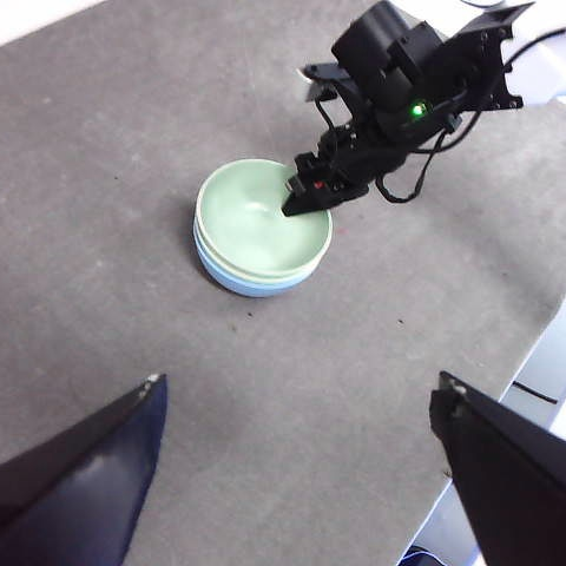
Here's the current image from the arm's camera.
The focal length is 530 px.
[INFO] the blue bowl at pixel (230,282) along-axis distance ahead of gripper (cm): 39.3
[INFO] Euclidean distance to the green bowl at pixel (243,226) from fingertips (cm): 44.7
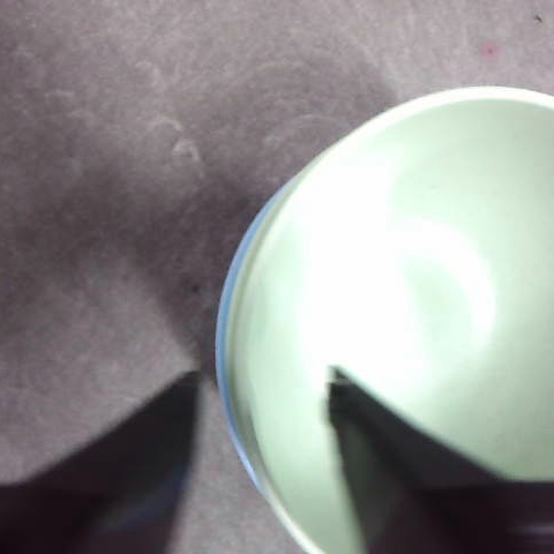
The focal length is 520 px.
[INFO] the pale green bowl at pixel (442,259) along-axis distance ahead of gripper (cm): 7.6
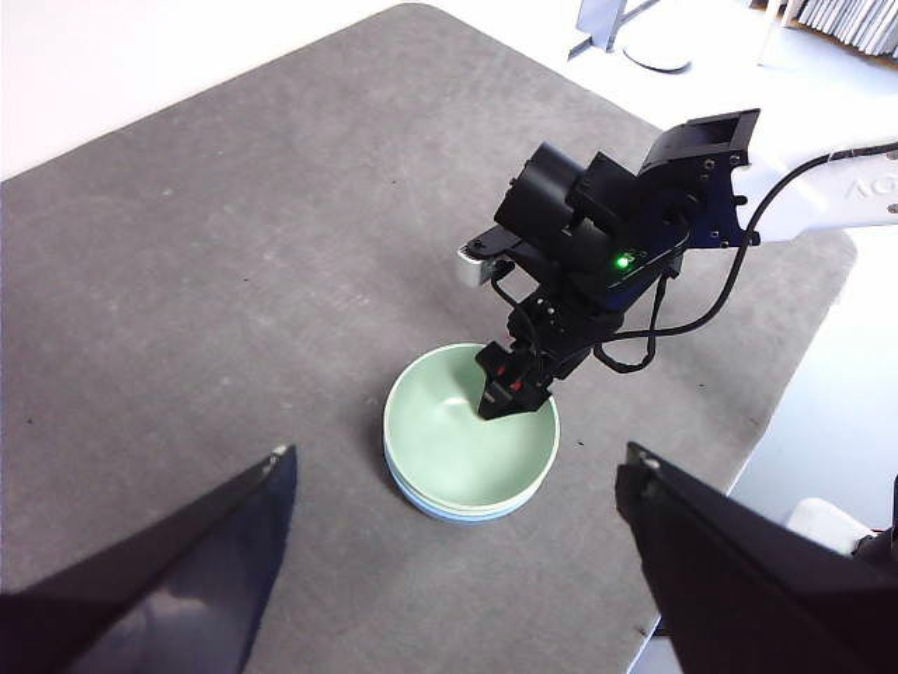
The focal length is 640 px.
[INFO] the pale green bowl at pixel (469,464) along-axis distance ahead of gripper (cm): 35.7
